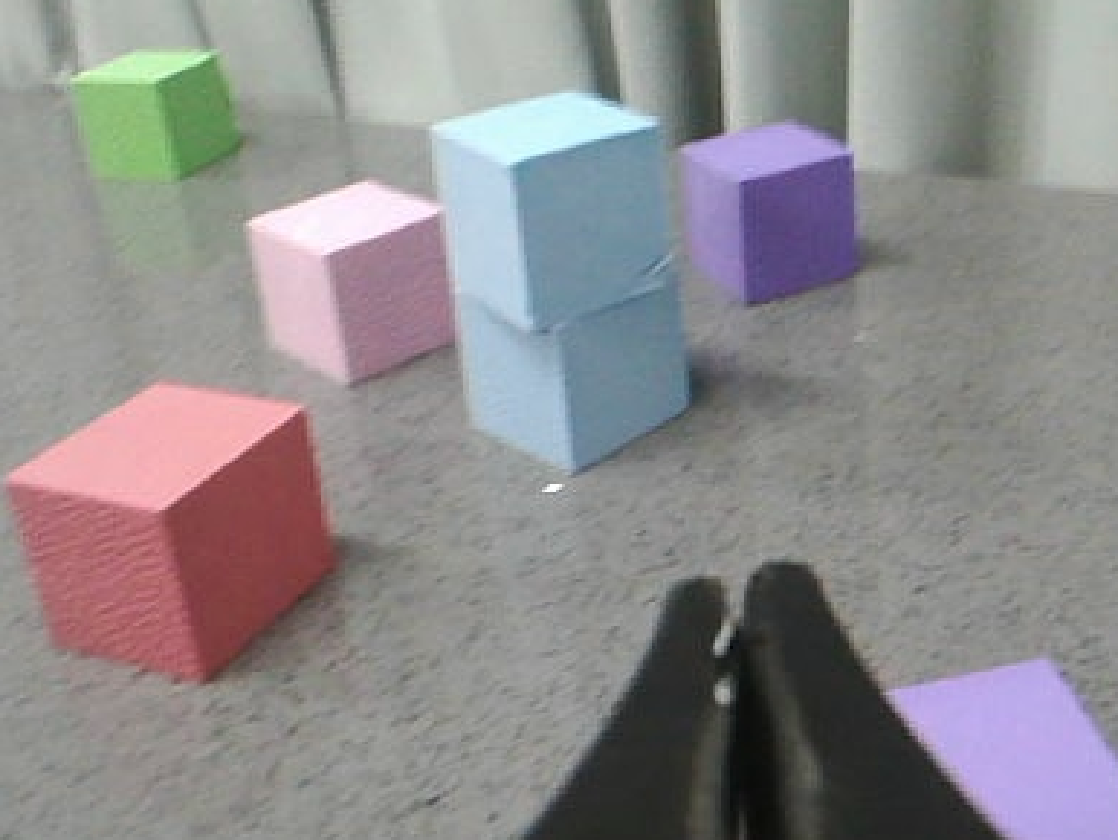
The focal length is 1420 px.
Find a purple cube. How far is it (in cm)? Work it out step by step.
Position in the image: (768, 192)
Opposite edges: (761, 127), (780, 297)
Size in pixels = sqrt((780 - 761)**2 + (297 - 127)**2) = 171 px
True size ~ 8.1 cm
Depth = focal length * true size / size in pixels = 1420 * 8.1 / 171 = 67.3 cm
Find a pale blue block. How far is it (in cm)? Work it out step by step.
Position in the image: (548, 181)
Opposite edges: (446, 227), (664, 192)
Size in pixels = sqrt((664 - 446)**2 + (227 - 192)**2) = 221 px
True size ~ 7.9 cm
Depth = focal length * true size / size in pixels = 1420 * 7.9 / 221 = 50.8 cm
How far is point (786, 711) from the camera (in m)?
0.090
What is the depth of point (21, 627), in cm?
45.6
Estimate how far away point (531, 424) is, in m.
0.523
